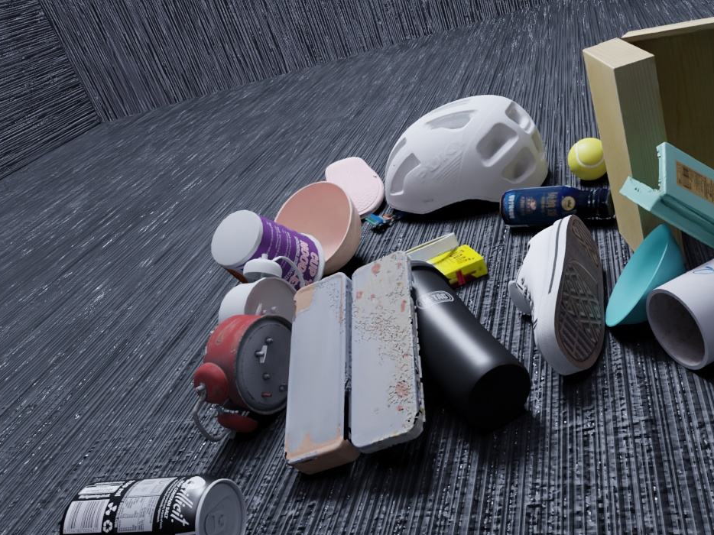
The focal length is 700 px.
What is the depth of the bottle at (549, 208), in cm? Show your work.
Opposite edges: (499, 211), (613, 201)
Real size parallel to the image plane: about 16.0 cm
Size in the image = sqrt((613 - 499)^2 + (211 - 201)^2) = 114 px
Depth = focal length * real size / size in the image = 700 * 16.0 / 114 = 98.2 cm
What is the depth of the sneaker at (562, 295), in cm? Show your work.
Opposite edges: (566, 216), (566, 376)
Real size parallel to the image plane: about 17.6 cm
Size in the image = 376 - 216 = 160 px
Depth = focal length * real size / size in the image = 700 * 17.6 / 160 = 77.0 cm
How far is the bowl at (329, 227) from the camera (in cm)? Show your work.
Opposite edges: (295, 192), (354, 255)
Real size parallel to the image plane: about 13.2 cm
Size in the image = sqrt((354 - 295)^2 + (255 - 192)^2) = 86 px
Depth = focal length * real size / size in the image = 700 * 13.2 / 86 = 107.4 cm
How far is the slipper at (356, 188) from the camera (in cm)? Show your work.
Opposite edges: (332, 162), (377, 209)
Real size parallel to the image plane: about 12.0 cm
Size in the image = sqrt((377 - 332)^2 + (209 - 162)^2) = 65 px
Depth = focal length * real size / size in the image = 700 * 12.0 / 65 = 129.2 cm
